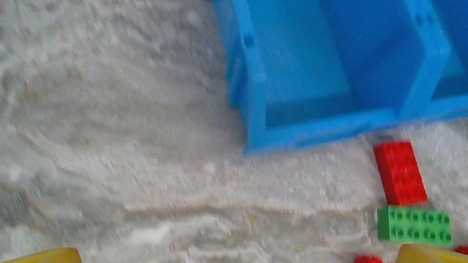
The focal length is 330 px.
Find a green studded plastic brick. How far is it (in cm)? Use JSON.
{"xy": [399, 225], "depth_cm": 30.2}
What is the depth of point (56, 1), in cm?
34.8
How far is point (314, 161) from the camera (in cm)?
33.1
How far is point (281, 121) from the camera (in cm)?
33.6
